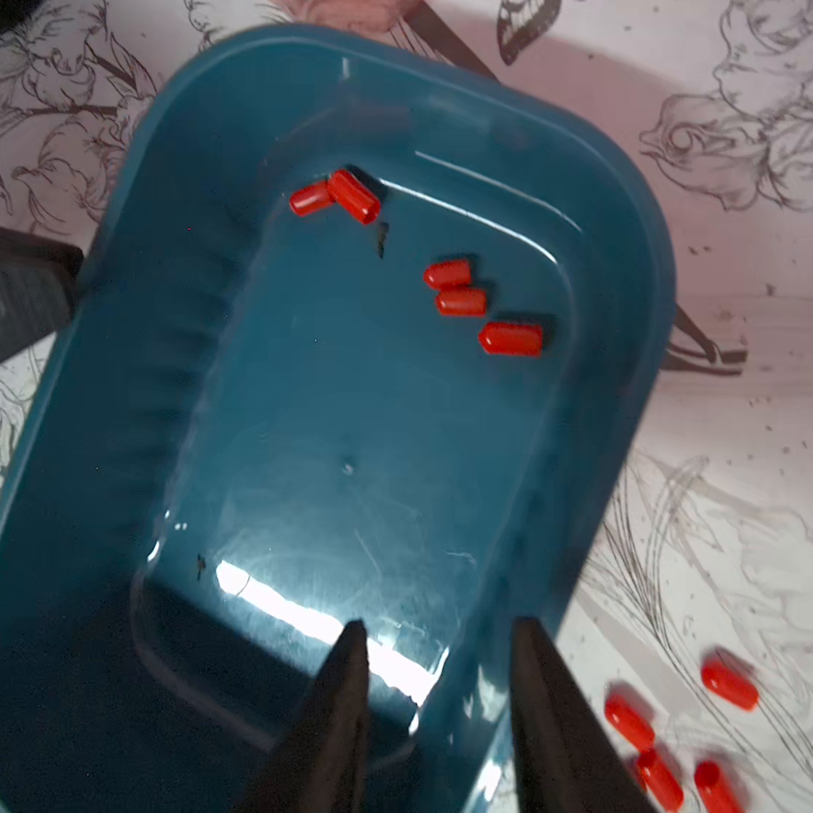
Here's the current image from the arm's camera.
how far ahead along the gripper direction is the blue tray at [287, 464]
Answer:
approximately 10 centimetres
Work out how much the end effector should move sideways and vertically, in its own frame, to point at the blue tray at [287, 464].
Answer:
7 centimetres to the left, 4 centimetres down
